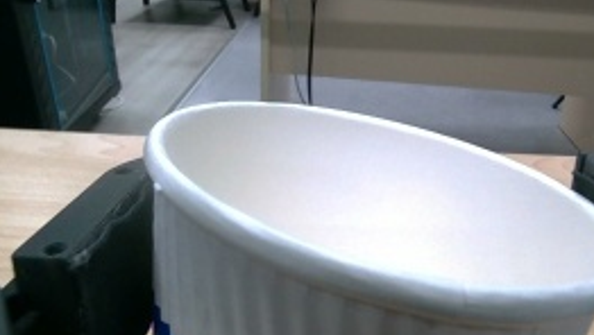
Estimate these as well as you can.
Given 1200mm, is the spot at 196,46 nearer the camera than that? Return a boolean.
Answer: False
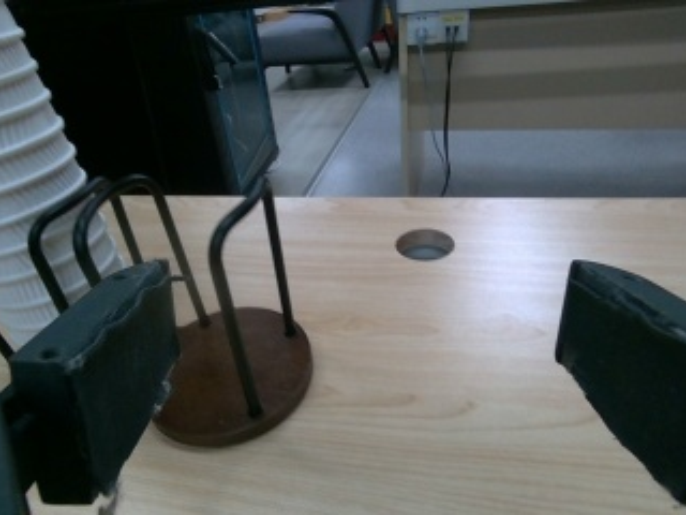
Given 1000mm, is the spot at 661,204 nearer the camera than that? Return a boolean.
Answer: True
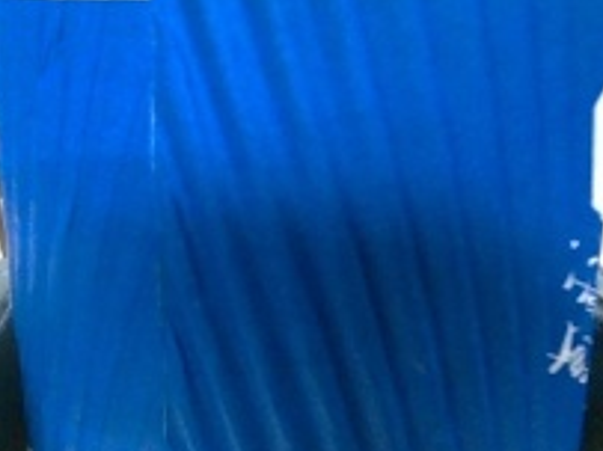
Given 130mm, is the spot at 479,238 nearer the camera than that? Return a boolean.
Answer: True
